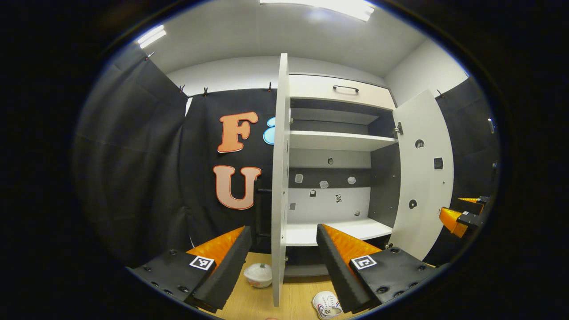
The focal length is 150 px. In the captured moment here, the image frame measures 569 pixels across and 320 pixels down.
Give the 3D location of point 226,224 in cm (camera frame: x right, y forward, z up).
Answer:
(-39.7, 84.6, -49.5)

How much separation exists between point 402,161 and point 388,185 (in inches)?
5.77

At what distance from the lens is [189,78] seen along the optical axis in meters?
1.154

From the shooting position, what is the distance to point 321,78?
52.3cm

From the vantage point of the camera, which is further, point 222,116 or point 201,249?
point 222,116

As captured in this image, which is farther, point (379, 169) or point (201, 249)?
point (379, 169)

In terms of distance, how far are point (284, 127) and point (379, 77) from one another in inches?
85.31

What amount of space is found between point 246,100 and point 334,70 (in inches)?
47.34

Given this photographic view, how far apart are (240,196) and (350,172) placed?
68.8cm

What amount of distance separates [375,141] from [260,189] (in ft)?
1.707

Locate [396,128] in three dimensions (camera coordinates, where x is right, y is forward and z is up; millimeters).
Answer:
(463, 435, 155)

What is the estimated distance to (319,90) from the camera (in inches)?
20.21

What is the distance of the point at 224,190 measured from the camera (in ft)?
2.858

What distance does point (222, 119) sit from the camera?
0.956 meters

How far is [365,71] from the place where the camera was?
52.13 inches

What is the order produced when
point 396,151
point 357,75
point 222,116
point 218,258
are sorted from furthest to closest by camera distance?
1. point 357,75
2. point 222,116
3. point 396,151
4. point 218,258

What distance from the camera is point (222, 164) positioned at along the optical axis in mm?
903

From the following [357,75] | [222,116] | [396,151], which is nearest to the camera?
[396,151]

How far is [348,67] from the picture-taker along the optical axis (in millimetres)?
1327

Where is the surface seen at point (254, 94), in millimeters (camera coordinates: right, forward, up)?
(-245, 1029, 627)

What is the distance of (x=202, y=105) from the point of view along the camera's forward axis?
3.235 feet

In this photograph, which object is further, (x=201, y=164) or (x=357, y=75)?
(x=357, y=75)

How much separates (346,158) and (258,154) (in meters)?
0.539
